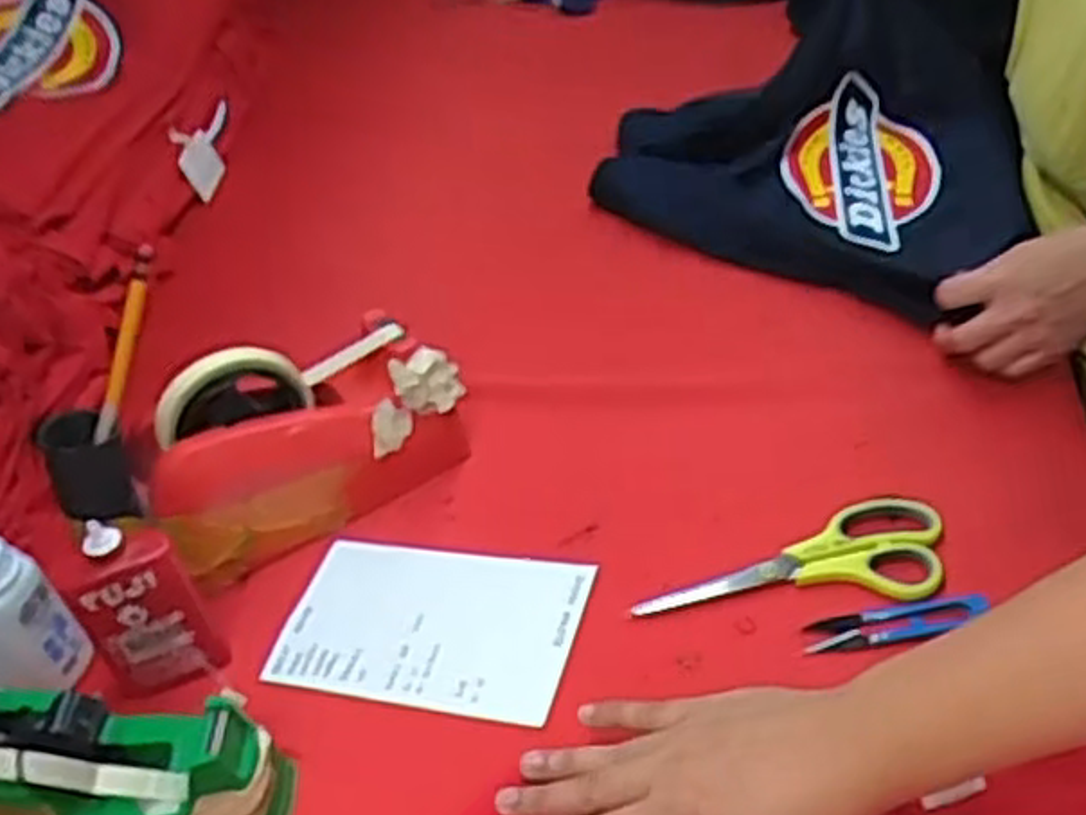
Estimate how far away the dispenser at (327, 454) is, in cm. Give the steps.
Edge pixels: (150, 521), (457, 363)
Physical span ≈ 20.9 cm
Apparent span = √((457 - 150)² + (521 - 363)²) = 345 px
Focal length ≈ 1160 px
Distance = focal length × physical span / apparent span = 1160 × 20.9 / 345 = 70.3 cm
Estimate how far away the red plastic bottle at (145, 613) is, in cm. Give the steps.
Edge pixels: (121, 532), (202, 677)
Physical span ≈ 8.8 cm
Apparent span = √((202 - 121)² + (677 - 532)²) = 166 px
Distance = focal length × physical span / apparent span = 1160 × 8.8 / 166 = 61.5 cm
